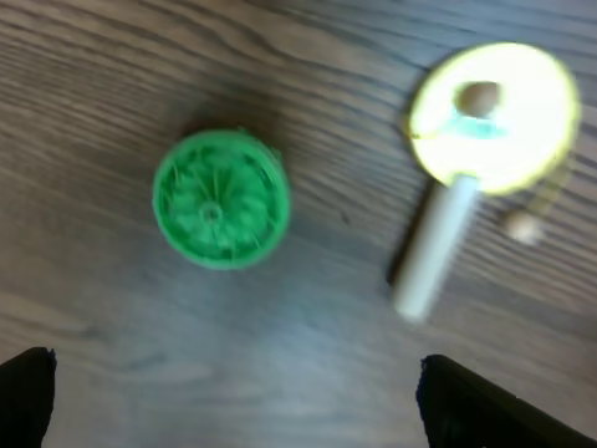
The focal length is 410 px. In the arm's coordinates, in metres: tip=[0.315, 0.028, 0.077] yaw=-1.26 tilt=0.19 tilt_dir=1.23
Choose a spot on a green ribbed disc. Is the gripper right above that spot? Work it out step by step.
Green ribbed disc: at (219, 200)
Where the gripper would land: (261, 262)
Offset right in the picture: about -0.016 m
Offset up in the picture: about 0.023 m
Picture right, in the arm's axes = (cos(yaw), sin(yaw)) = (cos(-1.26), sin(-1.26)) = (0.306, -0.952)
Picture up, in the arm's axes = (-sin(yaw), cos(yaw)) = (0.952, 0.306)
Move = offset right * picture right + offset up * picture up = -0.016 * (0.306, -0.952) + 0.023 * (0.952, 0.306) = (0.017, 0.022) m
New position = tip + move = (0.315, 0.028) + (0.017, 0.022) = (0.332, 0.050) m
Length of the move = sqrt(0.017^2 + 0.022^2) = 0.028 m
Lined up (within 0.02 m)? 0.028 >= 0.02, so no
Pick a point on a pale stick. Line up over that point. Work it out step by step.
Pale stick: at (437, 250)
Where the gripper would land: (261, 262)
Offset right in the picture: about 0.064 m
Offset up in the picture: about 0.006 m
Picture right, in the arm's axes = (cos(yaw), sin(yaw)) = (cos(-1.26), sin(-1.26)) = (0.306, -0.952)
Picture up, in the arm's axes = (-sin(yaw), cos(yaw)) = (0.952, 0.306)
Move = offset right * picture right + offset up * picture up = 0.064 * (0.306, -0.952) + 0.006 * (0.952, 0.306) = (0.025, -0.059) m
New position = tip + move = (0.315, 0.028) + (0.025, -0.059) = (0.340, -0.031) m
Length of the move = sqrt(0.025^2 + (-0.059)^2) = 0.064 m
Lined up before moving (within 0.02 m)? 0.064 >= 0.02, so no
